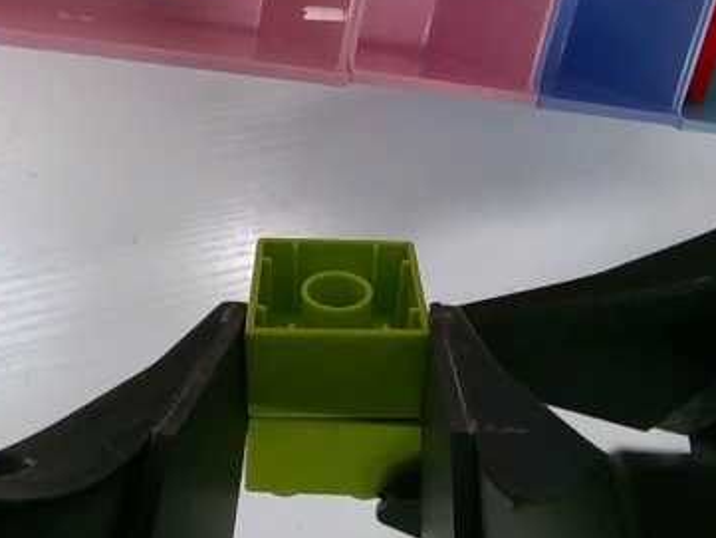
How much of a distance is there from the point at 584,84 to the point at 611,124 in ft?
0.186

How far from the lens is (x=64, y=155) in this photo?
277 millimetres

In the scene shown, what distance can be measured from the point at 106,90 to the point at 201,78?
0.115ft

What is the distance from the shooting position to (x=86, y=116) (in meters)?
0.275

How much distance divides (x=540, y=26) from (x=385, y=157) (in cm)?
9.5

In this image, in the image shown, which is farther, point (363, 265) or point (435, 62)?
point (435, 62)

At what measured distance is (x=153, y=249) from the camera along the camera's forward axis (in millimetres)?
307

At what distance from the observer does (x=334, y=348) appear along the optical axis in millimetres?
134

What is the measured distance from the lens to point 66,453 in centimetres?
7.8

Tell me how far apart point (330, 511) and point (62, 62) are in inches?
10.26

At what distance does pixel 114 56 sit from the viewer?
199mm

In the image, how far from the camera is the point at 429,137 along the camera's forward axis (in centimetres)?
34.5

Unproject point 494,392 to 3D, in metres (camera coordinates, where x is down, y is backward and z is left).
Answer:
(0.015, -0.099, -0.017)

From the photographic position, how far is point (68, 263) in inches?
11.55

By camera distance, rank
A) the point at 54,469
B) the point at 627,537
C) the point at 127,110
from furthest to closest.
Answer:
the point at 127,110
the point at 54,469
the point at 627,537

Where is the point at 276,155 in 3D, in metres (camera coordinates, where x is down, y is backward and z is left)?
(-0.046, -0.315, 0.033)

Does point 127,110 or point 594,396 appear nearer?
point 594,396

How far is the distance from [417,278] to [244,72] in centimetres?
9.6

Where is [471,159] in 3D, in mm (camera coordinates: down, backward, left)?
(-51, -360, -52)

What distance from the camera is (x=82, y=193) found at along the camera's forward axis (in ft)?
0.936

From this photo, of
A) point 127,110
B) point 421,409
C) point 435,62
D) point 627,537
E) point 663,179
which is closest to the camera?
point 627,537

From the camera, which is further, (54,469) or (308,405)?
(308,405)

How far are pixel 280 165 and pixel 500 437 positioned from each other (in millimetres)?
246
